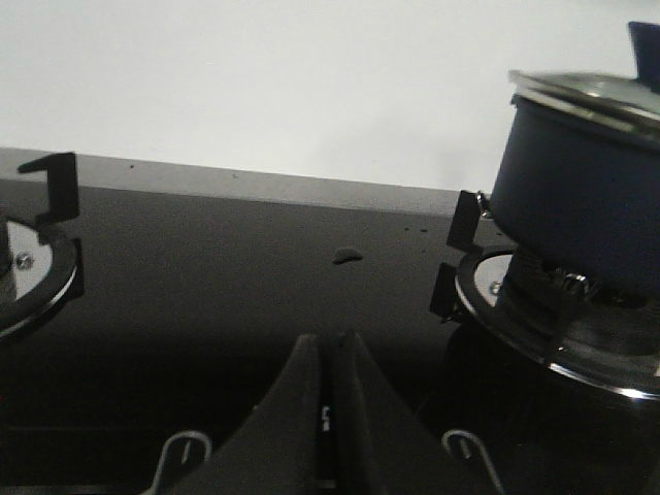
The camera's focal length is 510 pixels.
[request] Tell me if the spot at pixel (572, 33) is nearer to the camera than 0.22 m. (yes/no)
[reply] no
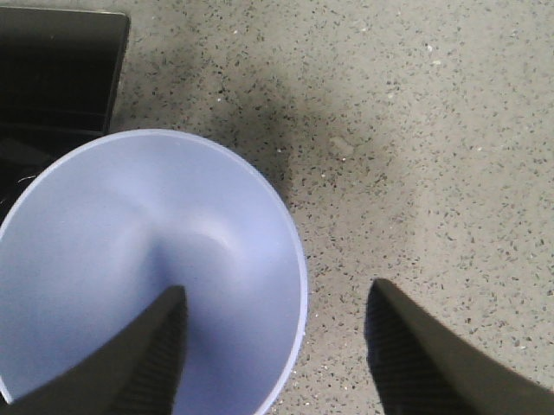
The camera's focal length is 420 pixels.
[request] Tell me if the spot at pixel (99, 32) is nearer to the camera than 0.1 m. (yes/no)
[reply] no
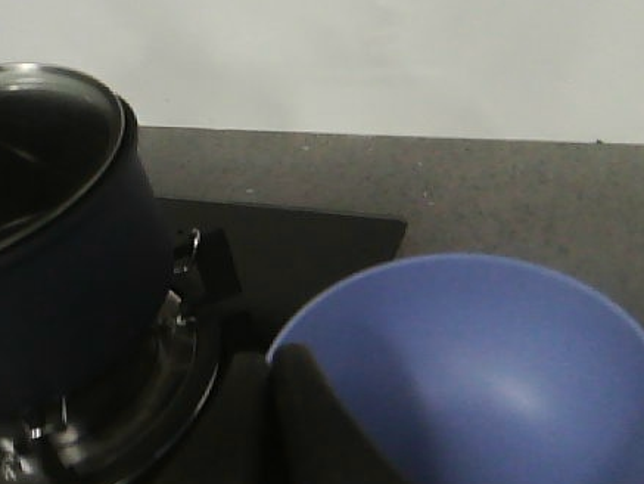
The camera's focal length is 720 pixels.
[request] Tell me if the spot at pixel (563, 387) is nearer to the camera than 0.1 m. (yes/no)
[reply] no
